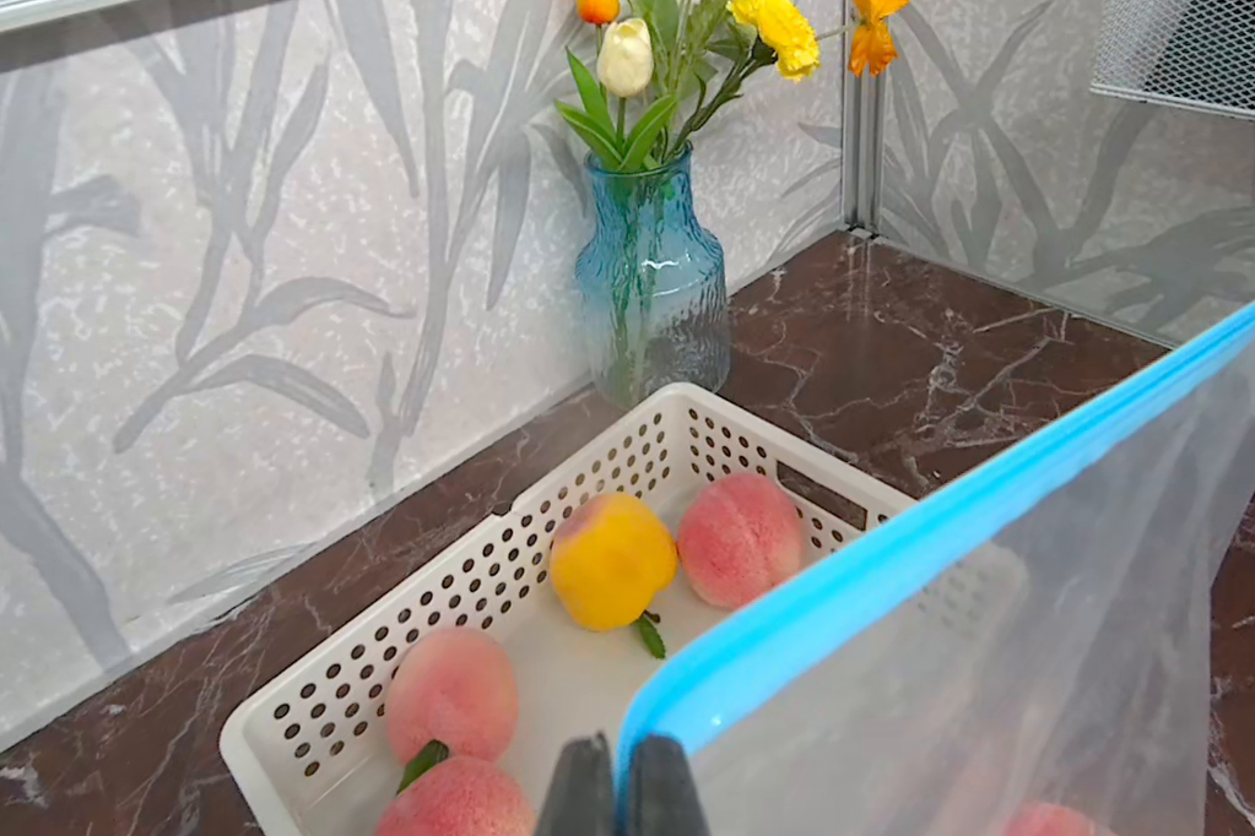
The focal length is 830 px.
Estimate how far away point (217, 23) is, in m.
0.501
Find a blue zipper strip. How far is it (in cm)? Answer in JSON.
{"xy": [771, 641], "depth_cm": 9.5}
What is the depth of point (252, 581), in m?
0.598
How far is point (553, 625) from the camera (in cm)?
52.5
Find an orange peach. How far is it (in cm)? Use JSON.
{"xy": [452, 703], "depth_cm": 42.4}
